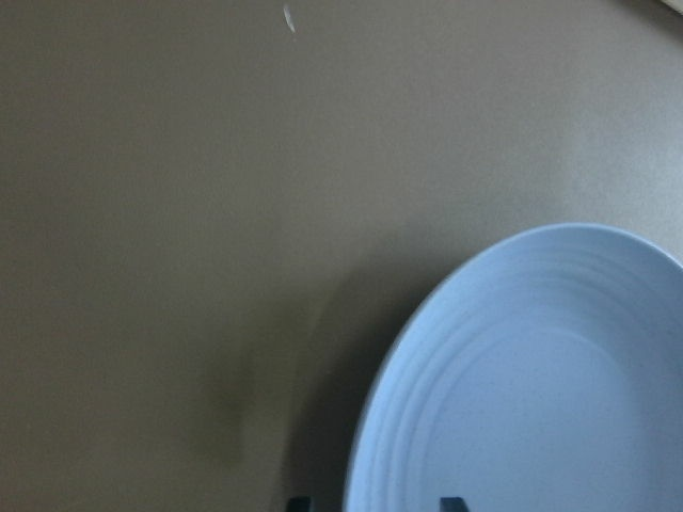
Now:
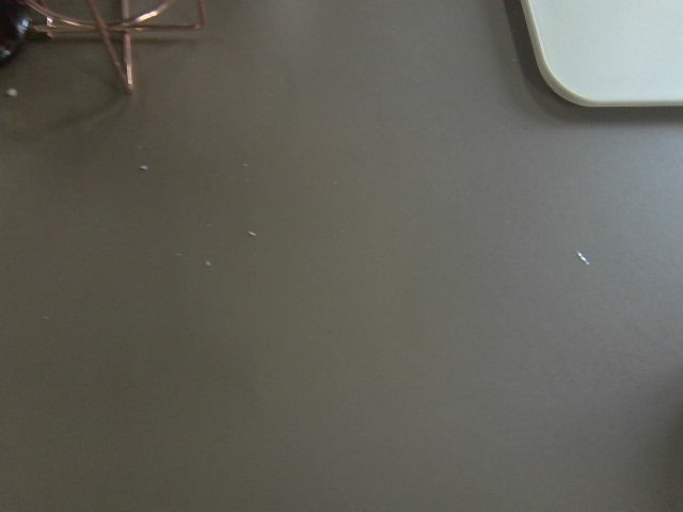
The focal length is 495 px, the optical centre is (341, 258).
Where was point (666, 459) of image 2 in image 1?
[281, 331]
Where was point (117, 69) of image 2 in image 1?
out of view
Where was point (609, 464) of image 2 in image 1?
[182, 300]
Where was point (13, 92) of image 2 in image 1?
out of view
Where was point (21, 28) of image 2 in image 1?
out of view
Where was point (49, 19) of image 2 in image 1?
out of view
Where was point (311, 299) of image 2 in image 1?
out of view
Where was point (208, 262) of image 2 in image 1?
out of view
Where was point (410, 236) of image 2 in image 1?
out of view
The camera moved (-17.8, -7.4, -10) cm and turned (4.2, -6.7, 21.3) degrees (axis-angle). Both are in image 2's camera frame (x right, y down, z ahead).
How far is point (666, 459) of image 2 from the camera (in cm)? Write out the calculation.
Same point in image 1: (281, 331)
Lens distortion: small
With the camera's turn undone = (281, 331) rotated by (-4.2, 6.7, -21.3) degrees = (375, 374)
Disparity in x = 375 - 666 = -291 px
Pixels from centre = 375 - 341 = 34 px
Depth = (focal length * move right - pixels from centre * move ahead) / disparity = (495 * (-17.8) - 34 * (-10)) / (-291) = (-8811 - (-340)) / (-291) = -8471 / (-291) = 29.1 cm
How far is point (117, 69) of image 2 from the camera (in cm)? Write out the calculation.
Same point in image 1: out of view, so can't triangulate
Depth ~ 28.6 cm
